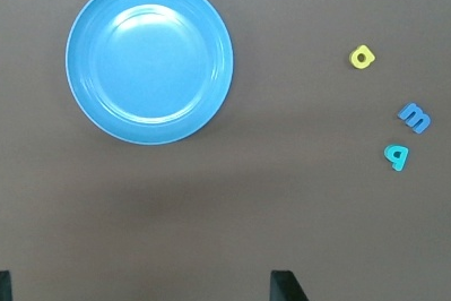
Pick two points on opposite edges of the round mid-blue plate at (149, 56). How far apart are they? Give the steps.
True size ~ 19.6 cm
Edges: (66, 61), (232, 61)
Size in the image = 232 - 66 = 166 px
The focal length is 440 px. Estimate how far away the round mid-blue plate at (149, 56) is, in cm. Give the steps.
Distance from the camera = focal length * true size / size in the image = 440 * 19.6 / 166 = 52.0 cm
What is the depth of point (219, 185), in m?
0.565
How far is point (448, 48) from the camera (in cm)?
52.6
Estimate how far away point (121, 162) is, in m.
0.563
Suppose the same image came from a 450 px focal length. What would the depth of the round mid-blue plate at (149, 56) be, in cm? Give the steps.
Distance from the camera = focal length * true size / size in the image = 450 * 19.6 / 166 = 53.1 cm
